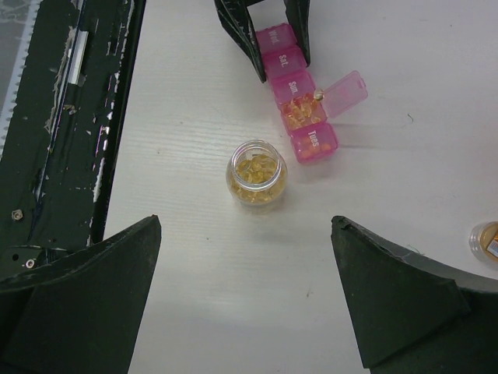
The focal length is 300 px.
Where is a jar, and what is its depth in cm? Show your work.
Location: (483, 241)
Endpoints: (483, 224), (483, 260)
Span in pixels = 260 - 224 = 36 px
True span ≈ 3.4 cm
Distance from the camera = focal length × true span / span in pixels = 300 × 3.4 / 36 = 28.3 cm
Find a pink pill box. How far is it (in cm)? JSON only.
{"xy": [305, 105], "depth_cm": 28.3}
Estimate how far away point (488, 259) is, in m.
0.275
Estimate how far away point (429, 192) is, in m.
0.298
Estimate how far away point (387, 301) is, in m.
0.091
